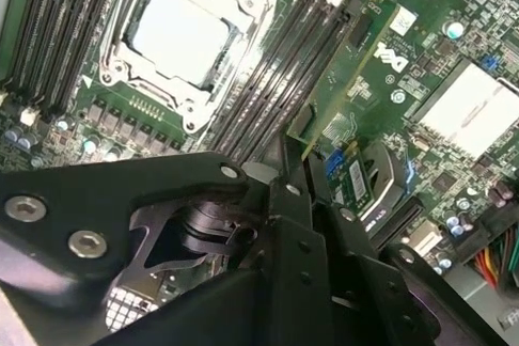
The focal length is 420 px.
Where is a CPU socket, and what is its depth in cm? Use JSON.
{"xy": [188, 25], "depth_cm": 22.3}
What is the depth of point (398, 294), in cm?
9.3
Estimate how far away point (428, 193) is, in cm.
27.4
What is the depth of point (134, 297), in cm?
28.9
